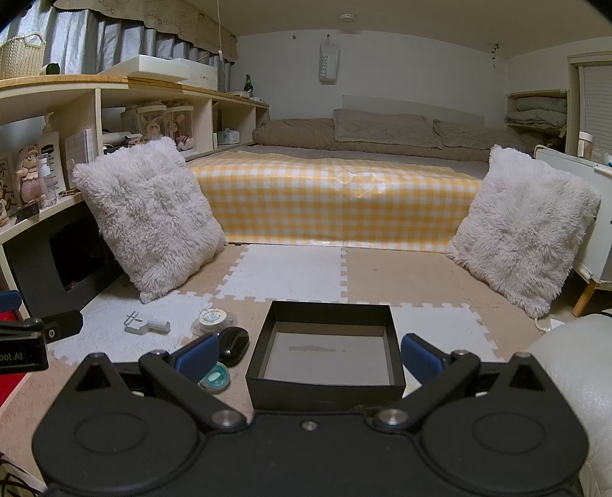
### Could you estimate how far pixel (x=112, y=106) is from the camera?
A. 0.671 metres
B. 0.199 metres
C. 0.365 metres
A. 0.671 metres

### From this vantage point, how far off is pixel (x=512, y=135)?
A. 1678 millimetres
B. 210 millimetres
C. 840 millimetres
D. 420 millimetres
A. 1678 millimetres

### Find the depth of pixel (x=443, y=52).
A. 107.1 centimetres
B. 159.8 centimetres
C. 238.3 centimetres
B. 159.8 centimetres

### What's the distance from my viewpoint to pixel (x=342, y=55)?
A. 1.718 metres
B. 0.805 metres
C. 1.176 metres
A. 1.718 metres

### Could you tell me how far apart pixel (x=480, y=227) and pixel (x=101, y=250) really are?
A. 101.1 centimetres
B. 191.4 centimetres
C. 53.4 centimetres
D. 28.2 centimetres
A. 101.1 centimetres

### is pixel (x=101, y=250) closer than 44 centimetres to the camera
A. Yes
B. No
B. No

